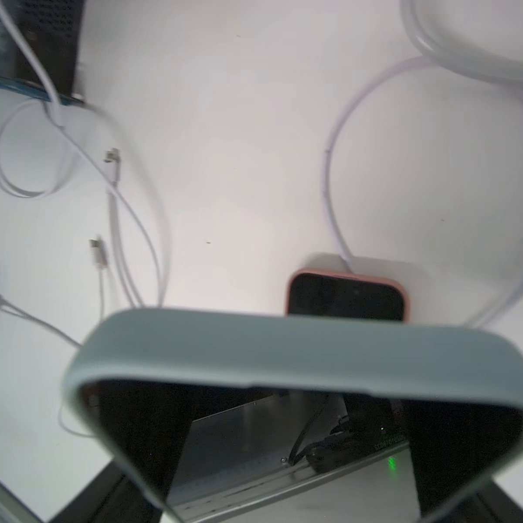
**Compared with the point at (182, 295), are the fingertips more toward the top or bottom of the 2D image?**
bottom

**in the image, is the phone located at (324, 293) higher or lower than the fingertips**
higher

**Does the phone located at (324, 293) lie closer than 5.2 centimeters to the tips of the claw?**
nope

